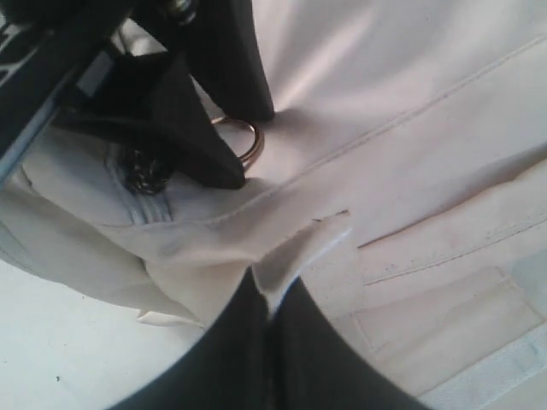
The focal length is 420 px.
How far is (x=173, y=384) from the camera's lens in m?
0.06

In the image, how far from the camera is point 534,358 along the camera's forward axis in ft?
0.86

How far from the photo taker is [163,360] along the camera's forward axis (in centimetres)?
31.7

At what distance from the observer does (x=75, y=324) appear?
33.6 centimetres

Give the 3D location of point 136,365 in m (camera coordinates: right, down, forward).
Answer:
(-0.103, 0.134, 0.319)

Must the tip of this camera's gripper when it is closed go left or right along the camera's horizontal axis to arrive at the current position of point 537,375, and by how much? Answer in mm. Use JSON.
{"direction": "right", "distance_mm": 167}

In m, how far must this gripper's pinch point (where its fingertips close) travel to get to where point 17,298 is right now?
0.32

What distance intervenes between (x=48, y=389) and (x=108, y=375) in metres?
0.05

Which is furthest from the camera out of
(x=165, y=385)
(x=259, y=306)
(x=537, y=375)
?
(x=537, y=375)

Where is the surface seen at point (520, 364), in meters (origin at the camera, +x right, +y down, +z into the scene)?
(0.153, 0.110, 0.263)

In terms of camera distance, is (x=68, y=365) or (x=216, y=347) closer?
(x=216, y=347)

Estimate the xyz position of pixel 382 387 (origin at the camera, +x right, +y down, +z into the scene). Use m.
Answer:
(0.017, 0.031, 0.066)

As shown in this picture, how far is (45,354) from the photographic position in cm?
33.5

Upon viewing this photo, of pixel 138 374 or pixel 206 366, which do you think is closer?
pixel 206 366

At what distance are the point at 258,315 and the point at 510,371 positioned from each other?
24.6cm

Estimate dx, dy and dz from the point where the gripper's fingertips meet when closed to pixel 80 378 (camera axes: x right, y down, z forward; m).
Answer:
(-0.146, 0.115, 0.204)

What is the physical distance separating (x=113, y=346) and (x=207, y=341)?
0.29 metres

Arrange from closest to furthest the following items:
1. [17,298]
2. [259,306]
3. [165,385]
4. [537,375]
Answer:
[165,385] → [259,306] → [537,375] → [17,298]

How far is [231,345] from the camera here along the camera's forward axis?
0.253 ft

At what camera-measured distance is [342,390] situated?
64 millimetres

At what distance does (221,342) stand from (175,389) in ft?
0.05

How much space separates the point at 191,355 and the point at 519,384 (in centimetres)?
27.5

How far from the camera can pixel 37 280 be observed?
35.2cm

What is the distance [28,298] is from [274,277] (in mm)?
323

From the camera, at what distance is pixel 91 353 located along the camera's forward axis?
328 millimetres

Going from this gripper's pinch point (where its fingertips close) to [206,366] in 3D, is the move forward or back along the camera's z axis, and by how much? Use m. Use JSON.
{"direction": "back", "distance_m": 0.051}

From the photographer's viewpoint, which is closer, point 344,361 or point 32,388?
point 344,361
